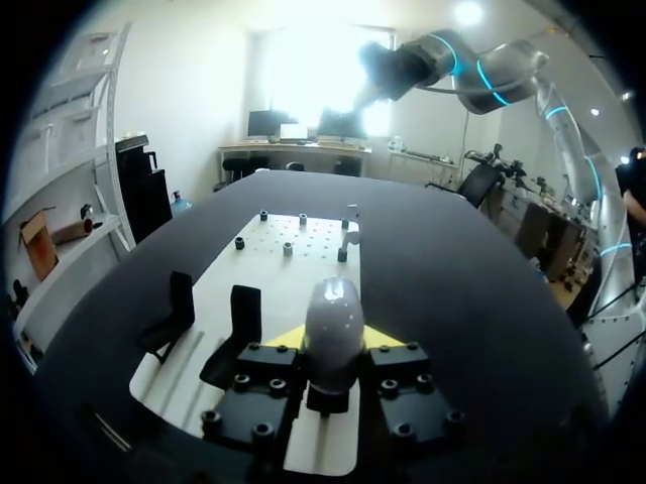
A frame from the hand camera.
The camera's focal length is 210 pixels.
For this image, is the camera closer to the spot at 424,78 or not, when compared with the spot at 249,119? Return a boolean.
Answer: True
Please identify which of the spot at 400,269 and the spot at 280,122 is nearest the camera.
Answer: The spot at 400,269.
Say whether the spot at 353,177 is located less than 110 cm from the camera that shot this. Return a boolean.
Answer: True
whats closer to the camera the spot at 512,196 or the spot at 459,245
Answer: The spot at 459,245.
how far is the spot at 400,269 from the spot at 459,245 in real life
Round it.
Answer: ~15 cm.
